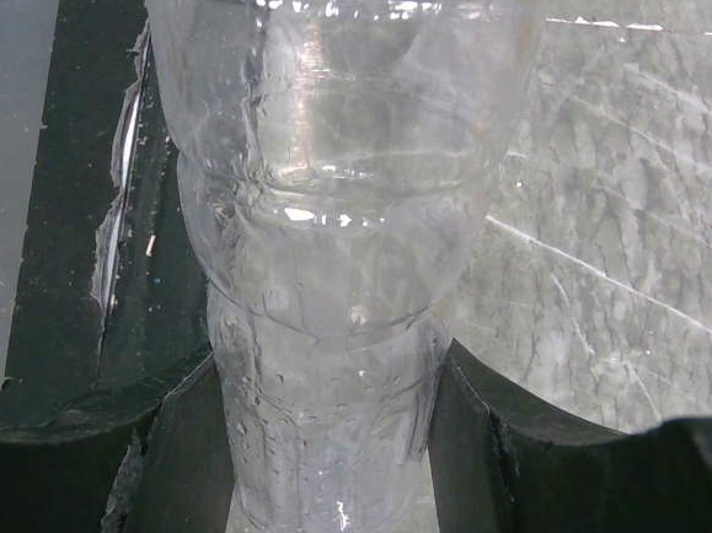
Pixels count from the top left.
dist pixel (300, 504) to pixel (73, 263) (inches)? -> 8.0 in
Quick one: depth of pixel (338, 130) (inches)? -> 3.8 in
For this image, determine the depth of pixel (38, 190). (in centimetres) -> 26.6 cm
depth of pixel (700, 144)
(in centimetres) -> 25.4 cm
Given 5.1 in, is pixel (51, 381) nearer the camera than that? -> no
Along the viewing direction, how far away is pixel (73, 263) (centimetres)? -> 26.1 cm
